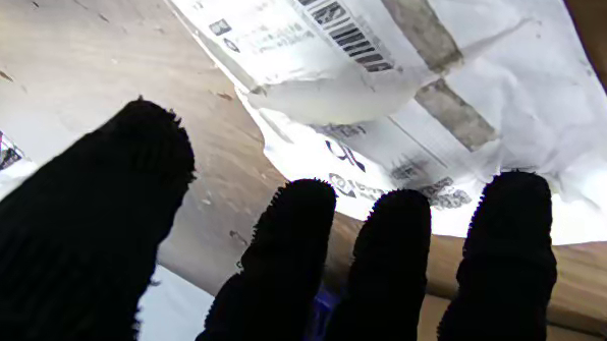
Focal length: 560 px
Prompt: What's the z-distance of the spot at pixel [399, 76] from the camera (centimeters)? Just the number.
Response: 17

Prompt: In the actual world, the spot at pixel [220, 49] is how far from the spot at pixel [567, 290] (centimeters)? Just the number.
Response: 17

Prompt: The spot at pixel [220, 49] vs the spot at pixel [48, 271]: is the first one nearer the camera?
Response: no

